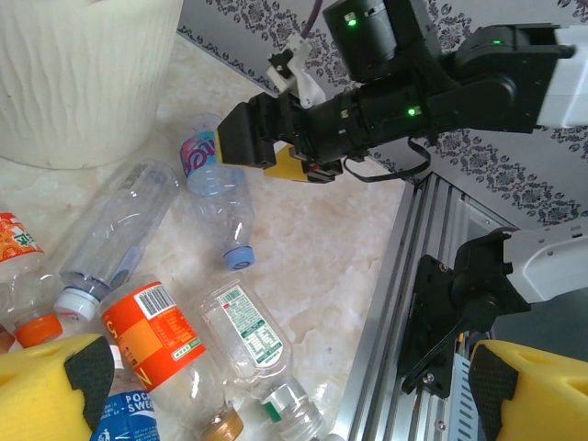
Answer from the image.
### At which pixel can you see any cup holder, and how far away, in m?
I can't see the cup holder here.

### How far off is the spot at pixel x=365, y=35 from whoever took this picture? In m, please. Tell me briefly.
About 0.257 meters.

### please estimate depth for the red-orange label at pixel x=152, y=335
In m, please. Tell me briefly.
Looks like 0.293 meters.

